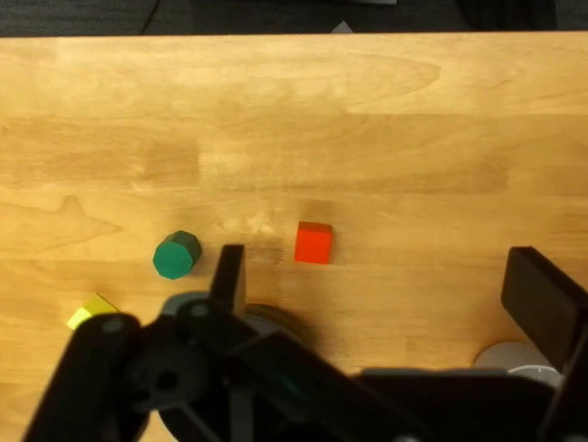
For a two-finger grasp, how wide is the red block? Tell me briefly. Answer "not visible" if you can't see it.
A grasp on the red block requires a jaw opening of about 3.4 cm.
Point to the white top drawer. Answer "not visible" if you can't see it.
not visible
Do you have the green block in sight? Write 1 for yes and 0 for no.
1
